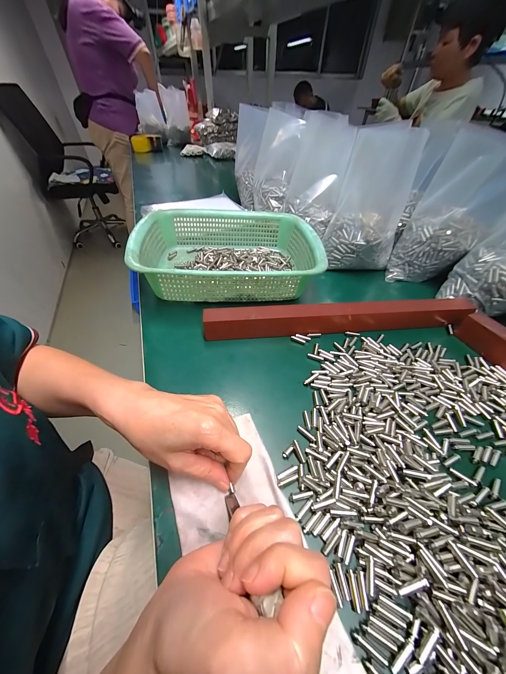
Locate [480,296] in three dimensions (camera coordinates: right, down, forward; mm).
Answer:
(345, -62, 358)

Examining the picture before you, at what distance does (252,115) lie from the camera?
1.903 feet

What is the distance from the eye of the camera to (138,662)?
0.11 meters

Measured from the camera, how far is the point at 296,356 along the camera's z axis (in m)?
0.32

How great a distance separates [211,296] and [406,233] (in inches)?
15.03

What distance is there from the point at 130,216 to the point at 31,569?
213.3cm

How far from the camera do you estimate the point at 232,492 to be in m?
0.20

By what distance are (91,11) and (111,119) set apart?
37.7 centimetres

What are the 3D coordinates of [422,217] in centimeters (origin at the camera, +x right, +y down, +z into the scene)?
(30.4, -21.4, 42.3)

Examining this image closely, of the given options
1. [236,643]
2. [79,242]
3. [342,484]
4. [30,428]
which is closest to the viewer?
[236,643]

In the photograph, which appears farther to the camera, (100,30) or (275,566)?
(100,30)

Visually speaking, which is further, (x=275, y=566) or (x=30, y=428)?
(x=30, y=428)

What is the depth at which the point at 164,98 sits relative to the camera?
1204 mm

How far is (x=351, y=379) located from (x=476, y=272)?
0.901 feet

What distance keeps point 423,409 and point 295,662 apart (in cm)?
25.5

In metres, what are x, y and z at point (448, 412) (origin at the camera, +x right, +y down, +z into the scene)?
(0.218, 0.084, 0.264)

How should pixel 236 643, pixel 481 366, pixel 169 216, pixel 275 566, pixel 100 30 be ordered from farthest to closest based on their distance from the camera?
pixel 100 30
pixel 169 216
pixel 481 366
pixel 275 566
pixel 236 643

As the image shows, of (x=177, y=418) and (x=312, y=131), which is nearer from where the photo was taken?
(x=177, y=418)

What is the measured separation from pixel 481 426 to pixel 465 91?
1.25 m

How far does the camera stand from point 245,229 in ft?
1.59

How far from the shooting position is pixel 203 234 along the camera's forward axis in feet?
1.58

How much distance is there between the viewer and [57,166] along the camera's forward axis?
169.4 centimetres

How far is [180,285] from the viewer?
341 mm
